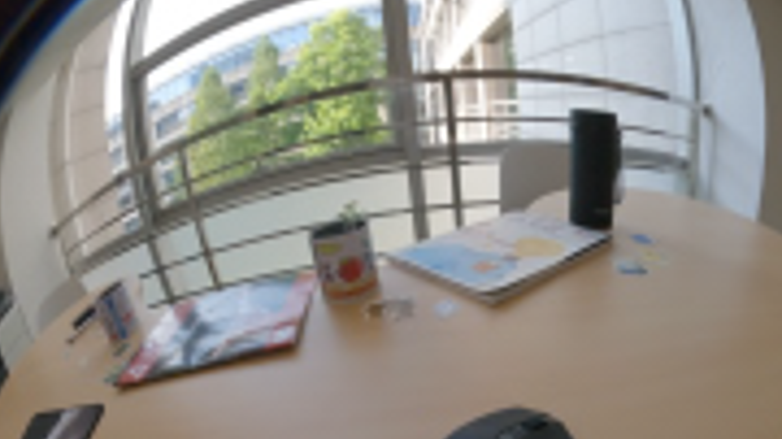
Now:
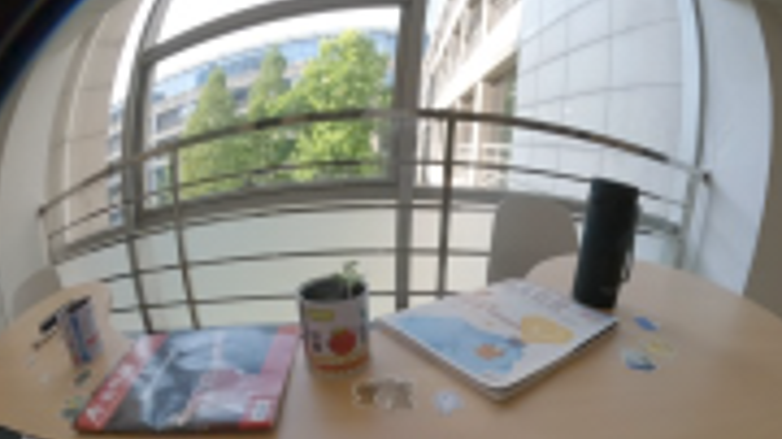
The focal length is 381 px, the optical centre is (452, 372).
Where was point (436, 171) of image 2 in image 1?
[441, 130]
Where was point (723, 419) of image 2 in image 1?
[717, 313]
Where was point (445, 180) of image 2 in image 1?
[450, 137]
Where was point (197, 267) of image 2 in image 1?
[220, 252]
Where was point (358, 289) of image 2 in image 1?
[360, 223]
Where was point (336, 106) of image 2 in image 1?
[337, 83]
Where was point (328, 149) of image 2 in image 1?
[335, 126]
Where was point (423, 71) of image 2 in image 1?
[416, 39]
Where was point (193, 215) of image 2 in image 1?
[209, 205]
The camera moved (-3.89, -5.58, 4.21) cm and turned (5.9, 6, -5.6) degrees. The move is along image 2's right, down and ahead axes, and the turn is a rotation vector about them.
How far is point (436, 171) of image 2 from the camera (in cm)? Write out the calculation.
In image 1: (441, 130)
Lens distortion: too large to triangulate
Estimated depth ~ 150.3 cm
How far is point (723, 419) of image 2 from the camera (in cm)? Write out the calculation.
In image 1: (717, 313)
Lens distortion: too large to triangulate
Estimated depth ~ 35.7 cm
